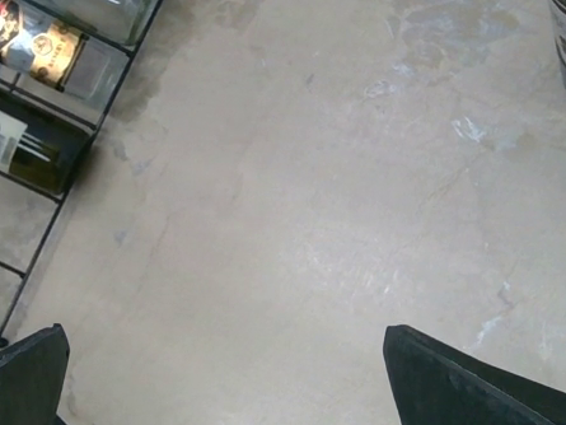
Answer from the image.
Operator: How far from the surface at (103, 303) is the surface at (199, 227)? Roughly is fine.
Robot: 5 inches.
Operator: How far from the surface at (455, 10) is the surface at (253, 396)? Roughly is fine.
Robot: 13 inches.
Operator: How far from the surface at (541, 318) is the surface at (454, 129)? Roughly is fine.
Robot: 5 inches.
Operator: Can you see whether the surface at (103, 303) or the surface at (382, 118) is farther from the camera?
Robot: The surface at (103, 303).
